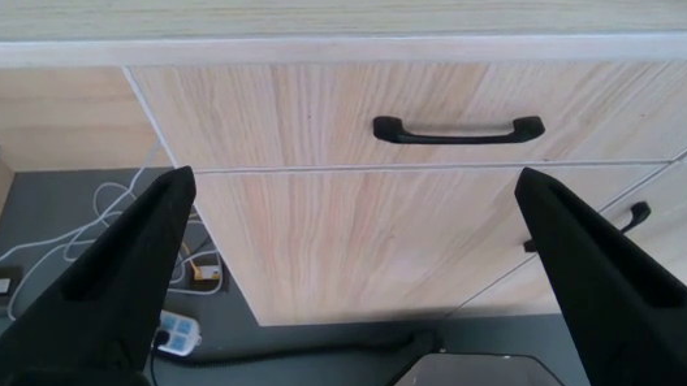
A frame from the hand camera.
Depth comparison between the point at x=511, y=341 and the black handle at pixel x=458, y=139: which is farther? the point at x=511, y=341
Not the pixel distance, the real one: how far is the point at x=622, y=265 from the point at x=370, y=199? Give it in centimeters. 31.1 cm
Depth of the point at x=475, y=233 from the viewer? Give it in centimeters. 50.7 cm
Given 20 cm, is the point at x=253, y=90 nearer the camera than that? no
